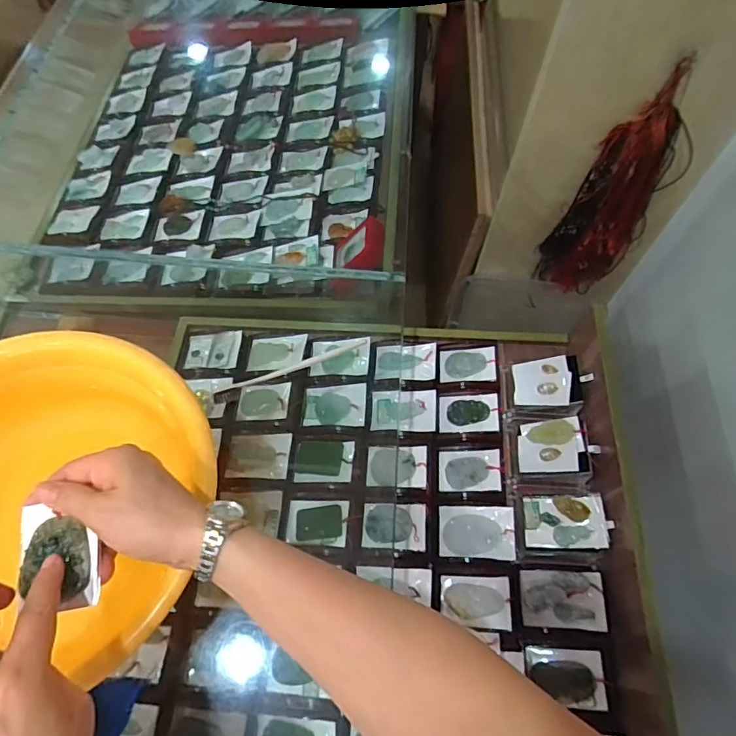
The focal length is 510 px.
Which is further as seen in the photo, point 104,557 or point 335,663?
point 104,557

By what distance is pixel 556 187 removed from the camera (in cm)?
89.4

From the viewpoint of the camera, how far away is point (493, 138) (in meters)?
1.084

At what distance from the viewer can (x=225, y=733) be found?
1.557 feet

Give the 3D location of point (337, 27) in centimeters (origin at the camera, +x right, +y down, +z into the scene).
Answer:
(-5.5, -61.6, 92.1)

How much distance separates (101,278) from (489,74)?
96.9 cm

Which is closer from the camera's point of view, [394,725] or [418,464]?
[394,725]

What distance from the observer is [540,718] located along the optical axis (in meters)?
0.263

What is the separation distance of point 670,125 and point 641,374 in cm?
43.1

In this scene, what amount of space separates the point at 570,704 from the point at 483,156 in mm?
960

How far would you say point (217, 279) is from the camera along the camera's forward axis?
0.709 meters

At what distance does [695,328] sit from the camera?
0.759 m

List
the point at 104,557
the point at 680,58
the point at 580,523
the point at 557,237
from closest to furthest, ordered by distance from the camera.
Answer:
the point at 104,557
the point at 580,523
the point at 680,58
the point at 557,237

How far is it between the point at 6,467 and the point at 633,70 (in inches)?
35.53

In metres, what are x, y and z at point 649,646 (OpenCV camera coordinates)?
(0.252, 0.249, 0.456)

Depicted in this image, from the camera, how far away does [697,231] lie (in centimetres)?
79.5

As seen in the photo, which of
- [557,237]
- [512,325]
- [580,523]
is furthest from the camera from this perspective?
[512,325]

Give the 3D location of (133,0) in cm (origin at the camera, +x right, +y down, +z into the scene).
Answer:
(-46.3, -72.6, 100.7)

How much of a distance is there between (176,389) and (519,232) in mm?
805

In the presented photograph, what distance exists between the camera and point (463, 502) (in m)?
0.619

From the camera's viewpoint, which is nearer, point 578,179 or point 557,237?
point 578,179

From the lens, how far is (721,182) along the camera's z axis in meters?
0.757

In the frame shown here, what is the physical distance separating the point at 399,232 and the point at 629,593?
459 mm
